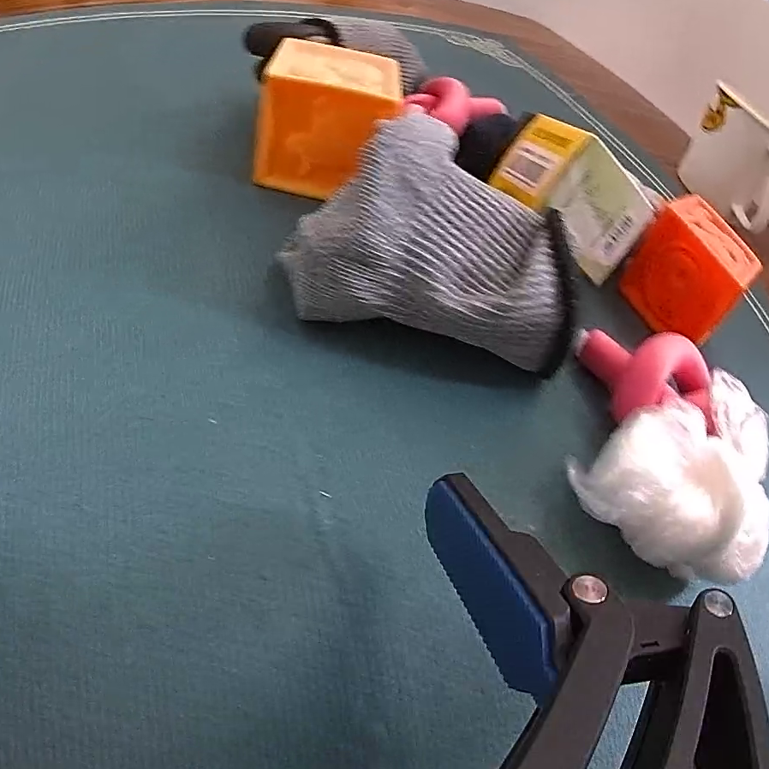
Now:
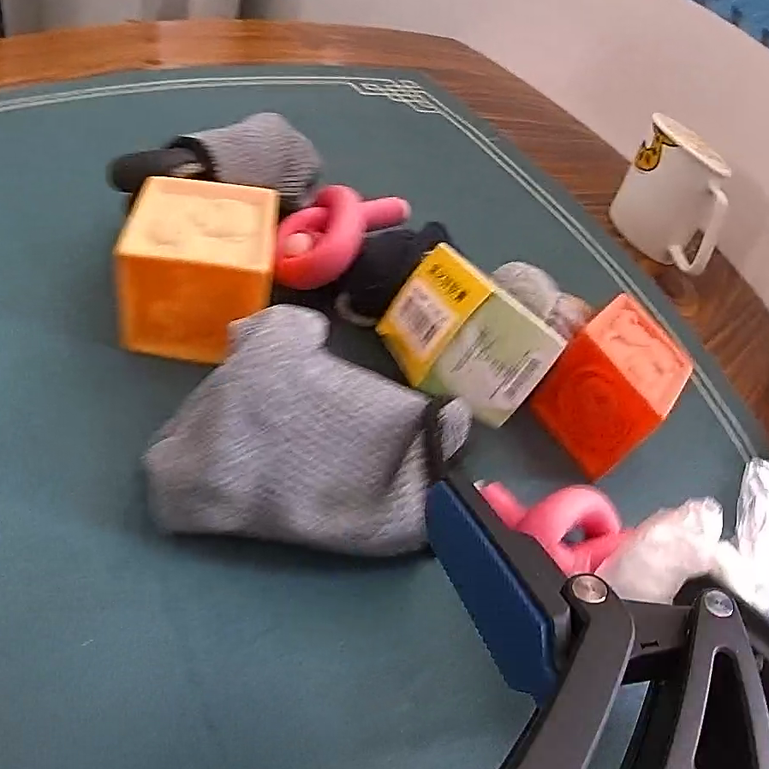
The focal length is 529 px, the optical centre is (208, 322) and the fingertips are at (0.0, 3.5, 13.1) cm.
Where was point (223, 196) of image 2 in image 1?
[351, 57]
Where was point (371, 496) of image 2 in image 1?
[507, 280]
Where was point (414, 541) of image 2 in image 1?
[546, 337]
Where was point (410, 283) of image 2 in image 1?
[515, 144]
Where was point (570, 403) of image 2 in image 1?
[656, 279]
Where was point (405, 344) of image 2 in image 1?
[517, 188]
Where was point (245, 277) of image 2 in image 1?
[378, 105]
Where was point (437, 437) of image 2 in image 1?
[562, 237]
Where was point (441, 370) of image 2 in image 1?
[552, 204]
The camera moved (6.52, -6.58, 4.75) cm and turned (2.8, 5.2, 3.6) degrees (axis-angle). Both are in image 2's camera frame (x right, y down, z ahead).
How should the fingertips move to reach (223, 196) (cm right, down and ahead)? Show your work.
Match in image 1: (351, 57)
Lens distortion: too large to triangulate
Depth ~ 21.1 cm
Right of the camera ~ 0.6 cm
Down from the camera ~ -5.2 cm
From the fingertips = (right, down, depth) - fingertips = (0.6, -5.2, 21.1) - (0.0, 3.5, 13.1) = (0.6, -8.7, 8.0) cm
If I closed now, would that point be between the fingertips? no
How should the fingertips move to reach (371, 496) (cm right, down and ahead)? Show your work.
Match in image 1: (507, 280)
Lens distortion: too large to triangulate
Depth ~ 14.8 cm
Right of the camera ~ 4.9 cm
Down from the camera ~ 5.2 cm
From the fingertips = (right, down, depth) - fingertips = (4.9, 5.2, 14.8) - (0.0, 3.5, 13.1) = (4.9, 1.7, 1.7) cm
If I closed now, would that point be between the fingertips? no
